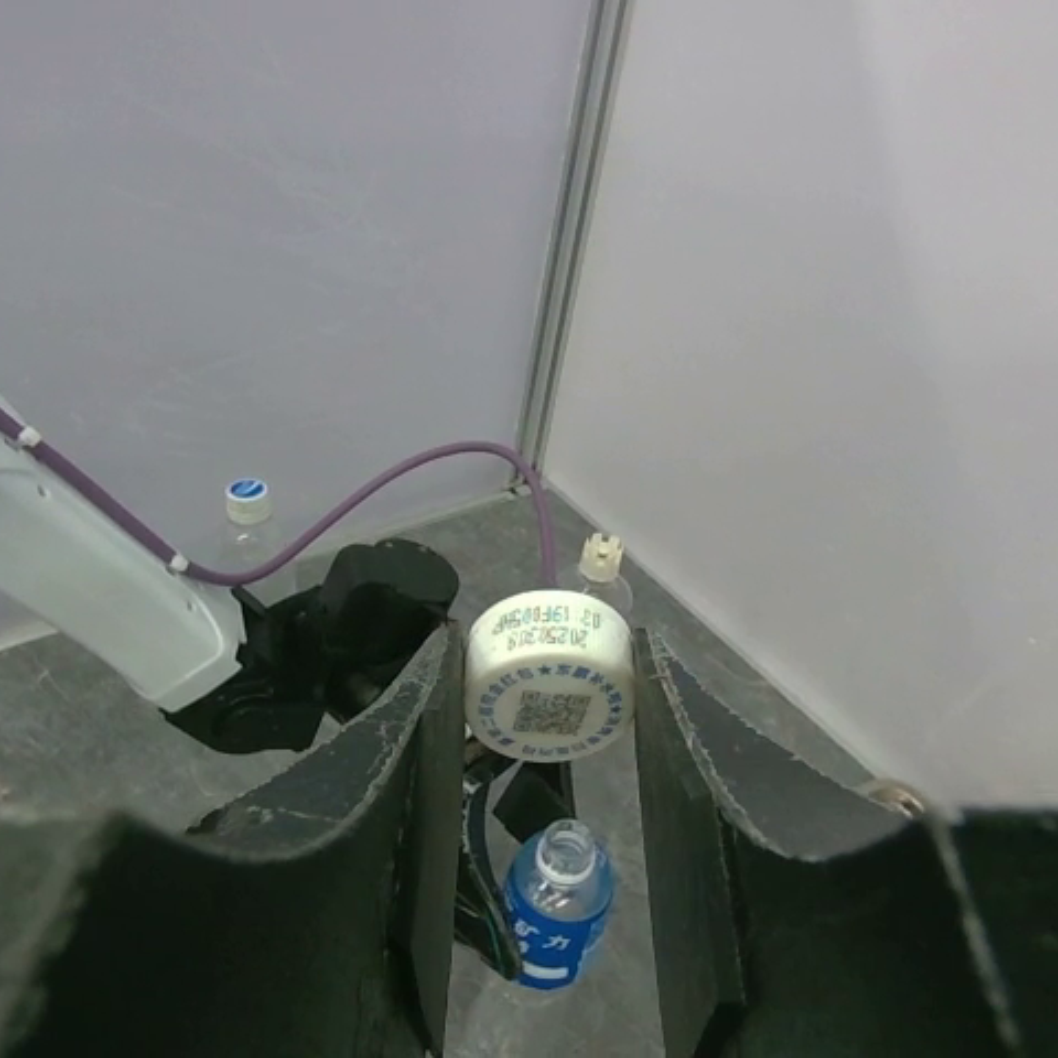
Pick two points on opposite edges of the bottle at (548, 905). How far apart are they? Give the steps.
Actual span ~ 5.5 cm
Endpoints: (510, 912), (610, 896)
Span in pixels = sqrt((610 - 510)**2 + (912 - 896)**2) = 101 px
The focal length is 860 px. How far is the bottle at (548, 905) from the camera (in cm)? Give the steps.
Depth = focal length * actual span / span in pixels = 860 * 5.5 / 101 = 46.8 cm
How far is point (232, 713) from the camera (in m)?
0.47
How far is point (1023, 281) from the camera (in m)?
0.62
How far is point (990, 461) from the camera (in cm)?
67.9
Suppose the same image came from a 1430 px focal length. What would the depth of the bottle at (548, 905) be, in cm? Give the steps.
Depth = focal length * actual span / span in pixels = 1430 * 5.5 / 101 = 77.9 cm
